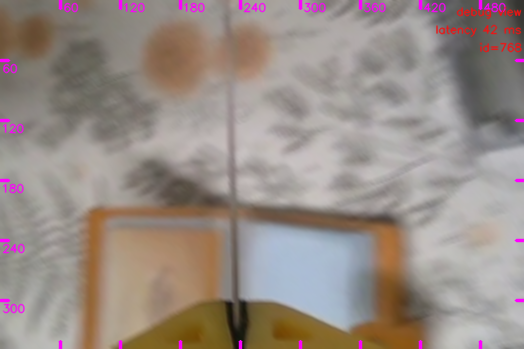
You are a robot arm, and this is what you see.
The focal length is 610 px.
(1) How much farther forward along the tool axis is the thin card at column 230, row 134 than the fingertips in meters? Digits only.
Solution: 0.204
